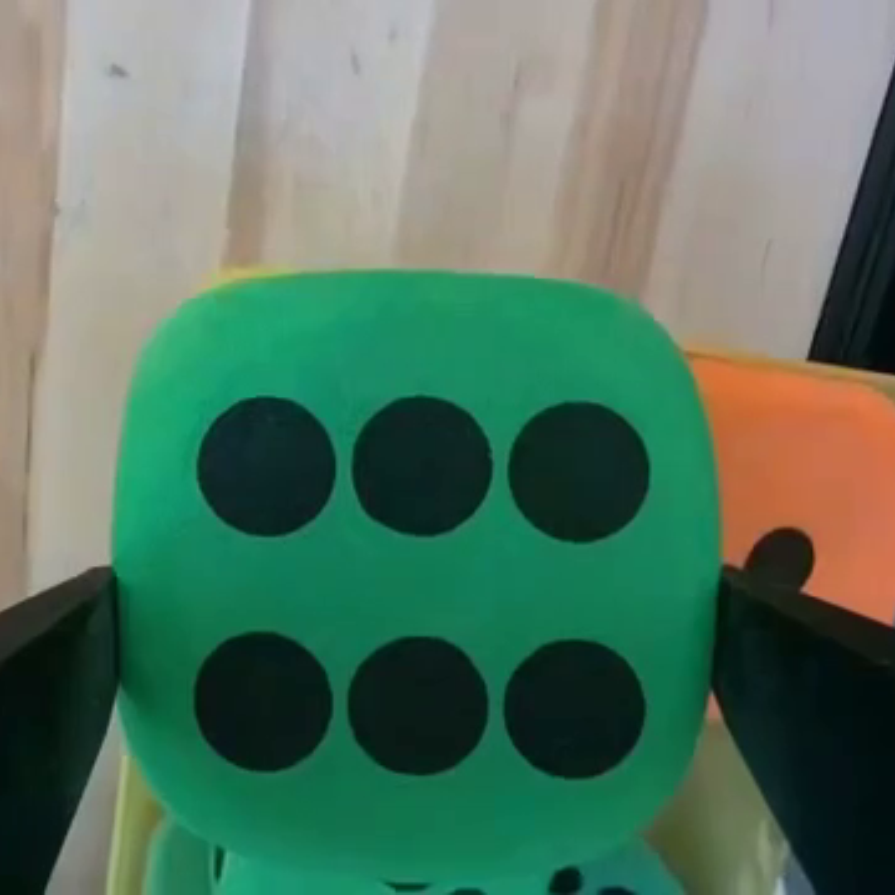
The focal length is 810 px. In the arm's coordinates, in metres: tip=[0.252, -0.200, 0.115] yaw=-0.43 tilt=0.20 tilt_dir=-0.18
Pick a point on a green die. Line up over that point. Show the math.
Green die: pixel (416, 481)
Where the gripper would land: (417, 595)
Gap right in the picture ≈ -0.002 m
Gap up in the picture ≈ 0.020 m
Picture right, in the arm's axes = (cos(yaw), sin(yaw)) = (cos(-0.43), sin(-0.43)) = (0.909, -0.417)
Picture up, in the arm's axes = (-sin(yaw), cos(yaw)) = (0.417, 0.909)
Move = gap right · picture right + gap up · picture up = -0.002 · (0.909, -0.417) + 0.020 · (0.417, 0.909) = (0.007, 0.019) m
Target = tip + move = (0.252, -0.200) + (0.007, 0.019) = (0.259, -0.181) m
Length of the move = √(0.007² + 0.019²) = 0.02025 m
Already lined up (within 0.02 m)? 0.02025 ≥ 0.02, so no
